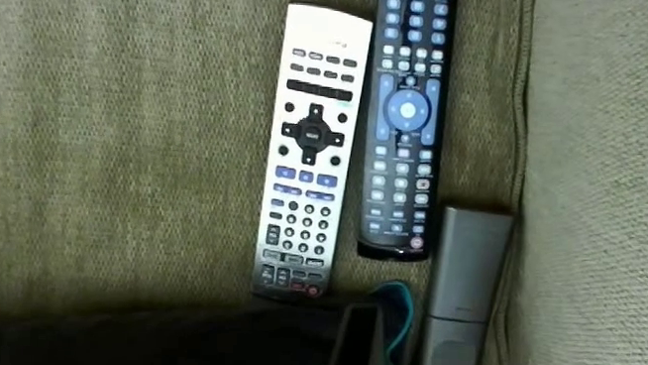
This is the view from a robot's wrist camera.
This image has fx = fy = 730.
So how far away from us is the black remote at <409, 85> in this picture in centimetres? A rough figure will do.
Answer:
roughly 45 centimetres
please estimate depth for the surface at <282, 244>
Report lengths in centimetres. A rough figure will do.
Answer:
roughly 49 centimetres
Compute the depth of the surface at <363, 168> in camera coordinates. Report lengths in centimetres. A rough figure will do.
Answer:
roughly 48 centimetres
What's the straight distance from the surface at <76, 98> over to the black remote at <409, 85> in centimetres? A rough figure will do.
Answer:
roughly 21 centimetres
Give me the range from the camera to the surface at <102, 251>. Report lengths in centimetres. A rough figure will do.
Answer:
roughly 51 centimetres
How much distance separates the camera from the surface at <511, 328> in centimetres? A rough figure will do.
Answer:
roughly 50 centimetres
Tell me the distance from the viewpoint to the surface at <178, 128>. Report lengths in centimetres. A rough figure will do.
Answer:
roughly 49 centimetres
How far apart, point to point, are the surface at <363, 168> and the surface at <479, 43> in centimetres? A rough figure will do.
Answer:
roughly 11 centimetres
